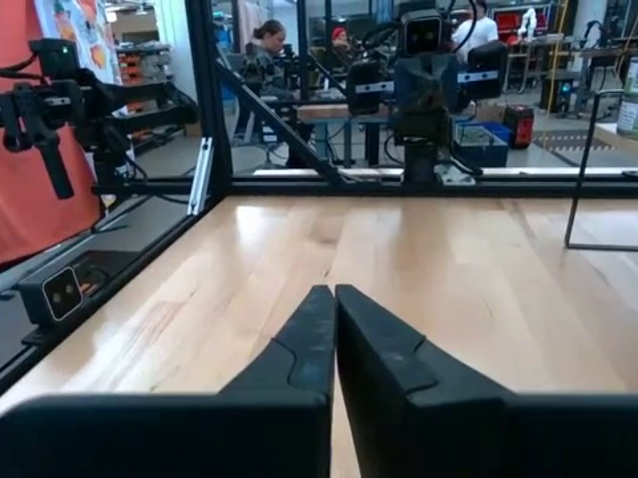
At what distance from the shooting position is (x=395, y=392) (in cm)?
6.2

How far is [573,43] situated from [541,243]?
459.5 cm

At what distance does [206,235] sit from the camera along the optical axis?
627 millimetres

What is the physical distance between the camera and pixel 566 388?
33.3cm

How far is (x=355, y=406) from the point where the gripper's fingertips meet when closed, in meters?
0.029

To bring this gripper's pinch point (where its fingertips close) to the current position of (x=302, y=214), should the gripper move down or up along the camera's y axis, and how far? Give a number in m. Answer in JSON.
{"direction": "up", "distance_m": 0.058}

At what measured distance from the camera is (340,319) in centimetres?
9.0

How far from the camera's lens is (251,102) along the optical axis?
78.5cm

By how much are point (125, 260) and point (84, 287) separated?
10.5 cm

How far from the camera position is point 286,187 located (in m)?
0.797

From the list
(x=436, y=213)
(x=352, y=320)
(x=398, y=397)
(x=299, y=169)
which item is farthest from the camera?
(x=299, y=169)

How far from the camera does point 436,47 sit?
0.551 metres

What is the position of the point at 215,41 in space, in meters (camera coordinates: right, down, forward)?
(-0.180, -0.344, 0.746)

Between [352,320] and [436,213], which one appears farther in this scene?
[436,213]

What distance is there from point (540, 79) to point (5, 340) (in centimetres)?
508.8

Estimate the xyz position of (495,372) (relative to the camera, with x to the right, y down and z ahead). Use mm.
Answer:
(137, 105, 350)

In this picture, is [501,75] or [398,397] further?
[501,75]

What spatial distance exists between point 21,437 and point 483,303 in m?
0.448

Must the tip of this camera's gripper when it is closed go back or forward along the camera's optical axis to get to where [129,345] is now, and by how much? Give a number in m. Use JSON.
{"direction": "forward", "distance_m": 0.278}

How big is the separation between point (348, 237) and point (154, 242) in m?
0.272

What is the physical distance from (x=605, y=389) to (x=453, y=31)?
0.433 m

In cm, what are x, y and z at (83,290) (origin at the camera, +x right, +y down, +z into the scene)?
(-24.7, 5.3, 43.7)

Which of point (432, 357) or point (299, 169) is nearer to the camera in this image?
point (432, 357)

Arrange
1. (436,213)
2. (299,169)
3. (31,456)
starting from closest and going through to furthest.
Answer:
1. (31,456)
2. (436,213)
3. (299,169)

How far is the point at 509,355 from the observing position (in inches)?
14.52

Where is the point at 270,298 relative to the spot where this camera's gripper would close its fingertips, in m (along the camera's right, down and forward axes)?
(-0.055, 0.044, 0.350)

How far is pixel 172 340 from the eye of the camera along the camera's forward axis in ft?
1.296
